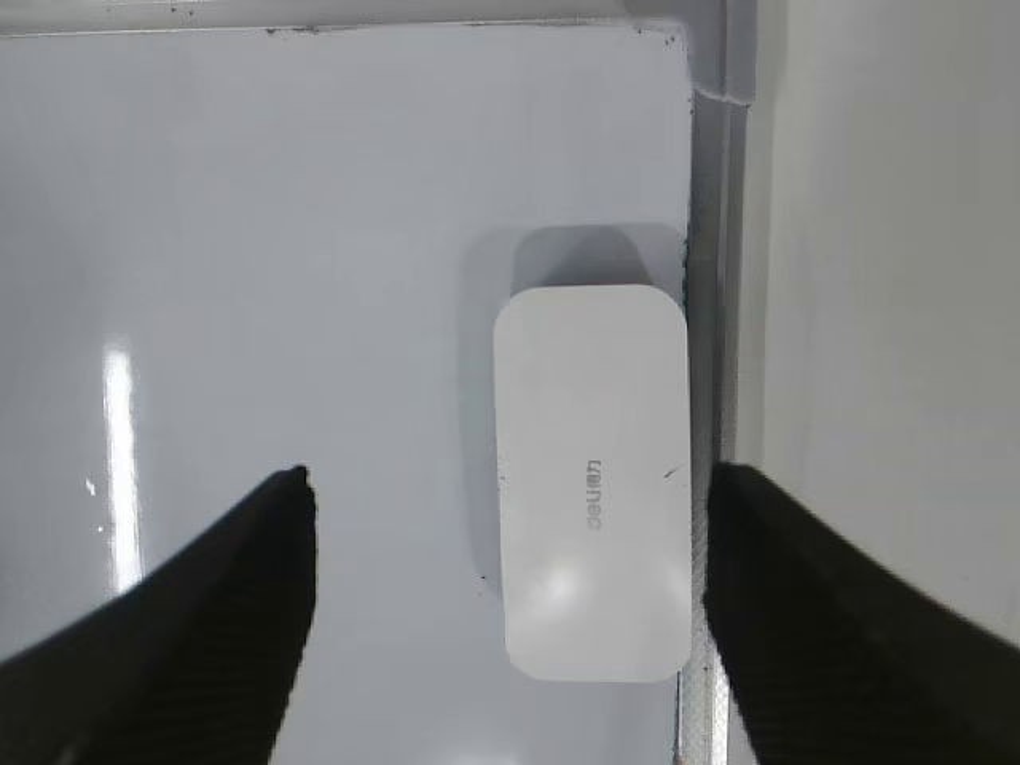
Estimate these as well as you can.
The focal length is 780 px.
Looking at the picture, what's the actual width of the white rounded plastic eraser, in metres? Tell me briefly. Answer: The breadth of the white rounded plastic eraser is about 0.066 m.
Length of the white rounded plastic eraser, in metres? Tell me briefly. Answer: The estimate for the length of the white rounded plastic eraser is 0.142 m.
